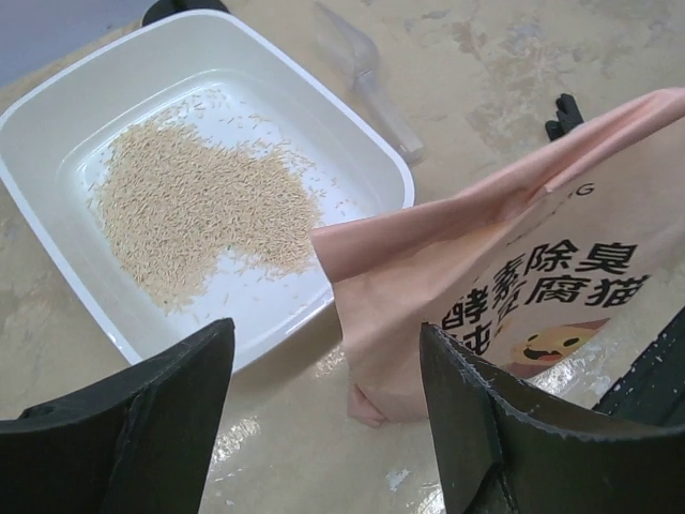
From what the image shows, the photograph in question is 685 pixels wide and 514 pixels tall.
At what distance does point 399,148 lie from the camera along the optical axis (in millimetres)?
453

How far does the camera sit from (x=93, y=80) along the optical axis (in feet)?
1.418

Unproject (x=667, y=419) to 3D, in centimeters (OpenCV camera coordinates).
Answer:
(26.9, 13.4, 34.9)

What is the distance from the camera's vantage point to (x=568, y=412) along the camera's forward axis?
74mm

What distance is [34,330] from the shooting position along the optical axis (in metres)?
0.390

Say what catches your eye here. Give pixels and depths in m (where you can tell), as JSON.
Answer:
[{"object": "clean litter", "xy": [203, 214], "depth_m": 0.426}, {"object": "litter box", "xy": [257, 305], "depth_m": 0.394}, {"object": "bag", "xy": [535, 268]}]

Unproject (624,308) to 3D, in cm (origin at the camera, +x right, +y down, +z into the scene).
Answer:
(26.2, 4.6, 39.4)

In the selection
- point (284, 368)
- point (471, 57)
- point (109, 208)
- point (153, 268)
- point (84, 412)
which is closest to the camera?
point (84, 412)

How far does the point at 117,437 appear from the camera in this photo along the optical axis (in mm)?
72

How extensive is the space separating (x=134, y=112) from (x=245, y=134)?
13.3 centimetres

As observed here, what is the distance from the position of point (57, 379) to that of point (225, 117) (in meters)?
0.319

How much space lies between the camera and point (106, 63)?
431 millimetres

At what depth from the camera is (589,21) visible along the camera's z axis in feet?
1.798

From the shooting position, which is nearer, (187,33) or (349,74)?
(187,33)

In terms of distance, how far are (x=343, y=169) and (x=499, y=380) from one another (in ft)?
1.220

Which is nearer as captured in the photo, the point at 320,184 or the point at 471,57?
the point at 320,184

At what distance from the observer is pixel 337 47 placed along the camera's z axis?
0.533 m

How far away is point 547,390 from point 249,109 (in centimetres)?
43.0
